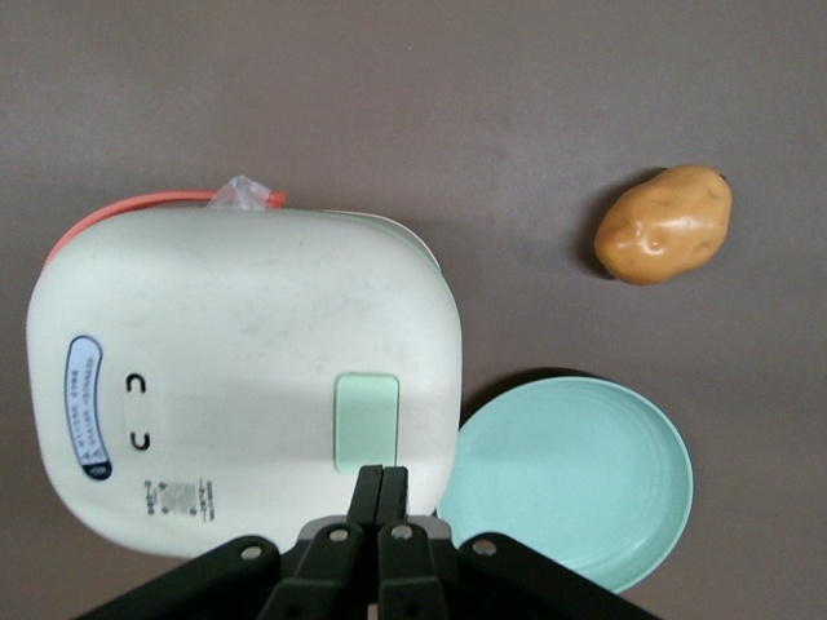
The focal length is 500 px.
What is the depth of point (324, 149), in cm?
35.9
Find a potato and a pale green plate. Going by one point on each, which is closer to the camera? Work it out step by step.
Potato: pixel (664, 224), depth ~ 31.0 cm
Pale green plate: pixel (569, 479), depth ~ 40.2 cm
Depths: 31.0 < 40.2
Closer to the camera: potato
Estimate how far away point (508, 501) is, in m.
0.408
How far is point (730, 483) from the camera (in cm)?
40.1
